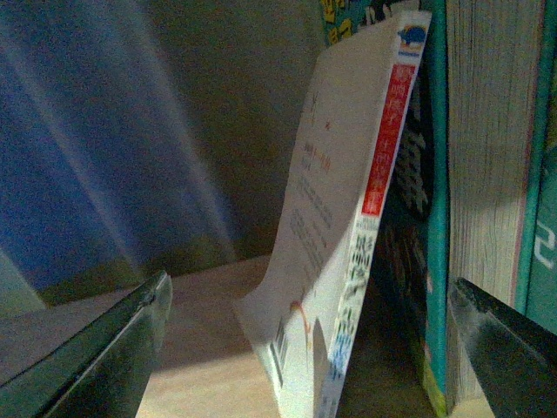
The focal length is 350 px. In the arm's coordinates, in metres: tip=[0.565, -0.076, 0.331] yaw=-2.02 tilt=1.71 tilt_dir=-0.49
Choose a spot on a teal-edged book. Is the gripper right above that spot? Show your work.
Teal-edged book: pixel (436, 219)
Spot straight below the gripper: below the image
Gap right in the image ≈ 0.052 m
Gap up in the image ≈ 0.035 m
Image right, in the arm's axes = (cos(yaw), sin(yaw)) = (cos(-2.02), sin(-2.02)) = (-0.434, -0.901)
Image up, in the arm's axes = (-sin(yaw), cos(yaw)) = (0.901, -0.434)
Move = gap right × image right + gap up × image up = 0.052 × (-0.434, -0.901) + 0.035 × (0.901, -0.434) = (0.009, -0.062) m
Goal = tip + move = (0.565, -0.076) + (0.009, -0.062) = (0.574, -0.138) m
Distance to move = √(0.009² + (-0.062)²) = 0.063 m
Lined up (within 0.02 m)? 0.063 ≥ 0.02, so no
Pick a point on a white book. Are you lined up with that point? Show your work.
White book: pixel (327, 261)
Spot straight below the gripper: below the image
Gap right in the image ≈ 0.008 m
Gap up in the image ≈ 0.044 m
Image right, in the arm's axes = (cos(yaw), sin(yaw)) = (cos(-2.02), sin(-2.02)) = (-0.434, -0.901)
Image up, in the arm's axes = (-sin(yaw), cos(yaw)) = (0.901, -0.434)
Move = gap right × image right + gap up × image up = 0.008 × (-0.434, -0.901) + 0.044 × (0.901, -0.434) = (0.036, -0.026) m
Goal = tip + move = (0.565, -0.076) + (0.036, -0.026) = (0.601, -0.102) m
Distance to move = √(0.036² + (-0.026)²) = 0.044 m
Lined up (within 0.02 m)? 0.044 ≥ 0.02, so no
